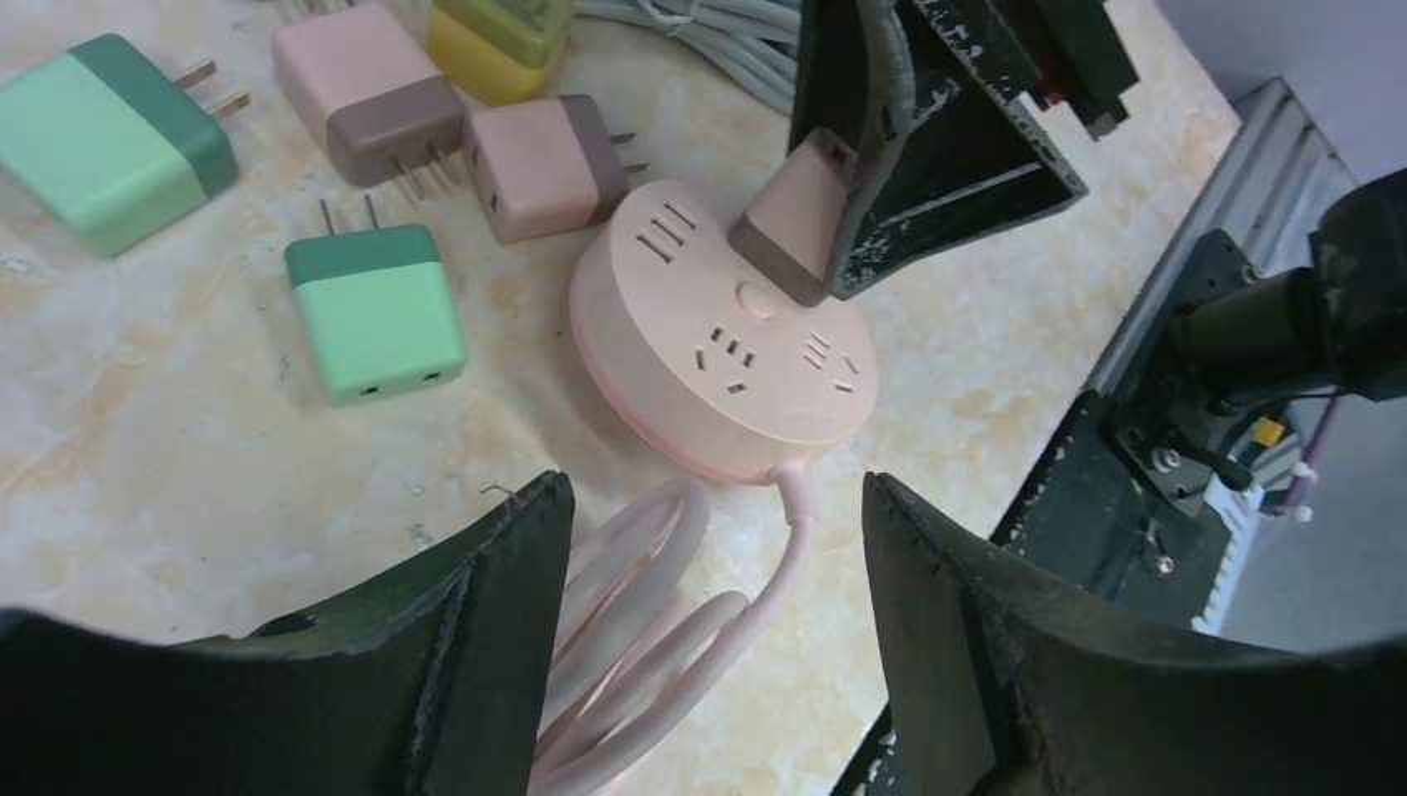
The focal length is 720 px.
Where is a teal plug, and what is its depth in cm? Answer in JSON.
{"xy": [369, 281], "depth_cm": 20.4}
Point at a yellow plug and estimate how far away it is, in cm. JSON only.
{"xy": [495, 37], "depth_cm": 23.2}
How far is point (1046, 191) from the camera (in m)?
0.196
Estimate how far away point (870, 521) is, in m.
0.138
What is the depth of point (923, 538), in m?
0.106
